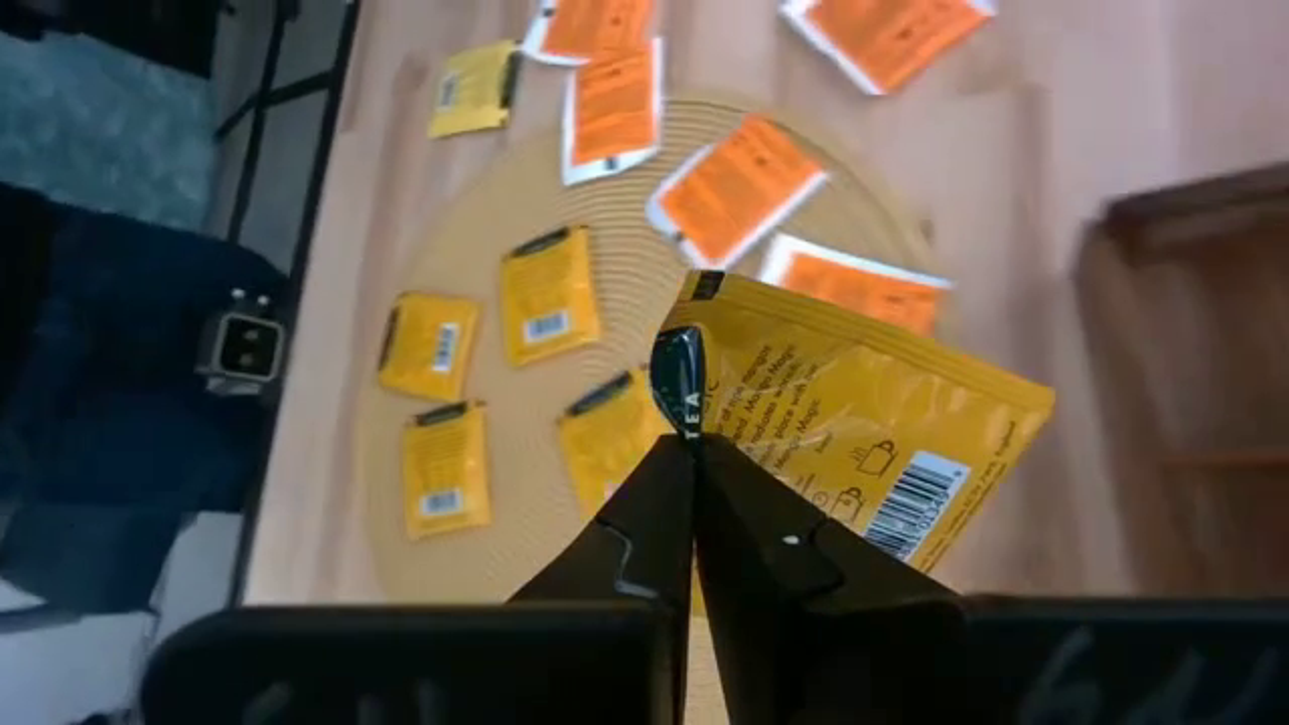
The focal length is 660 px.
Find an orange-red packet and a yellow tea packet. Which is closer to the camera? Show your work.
Orange-red packet: pixel (750, 178), depth ≈ 33.6 cm
Yellow tea packet: pixel (446, 452), depth ≈ 39.6 cm
Depths: 33.6 < 39.6
Closer to the camera: orange-red packet
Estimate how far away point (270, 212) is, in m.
2.087
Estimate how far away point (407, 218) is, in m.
0.466
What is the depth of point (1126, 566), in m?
0.238
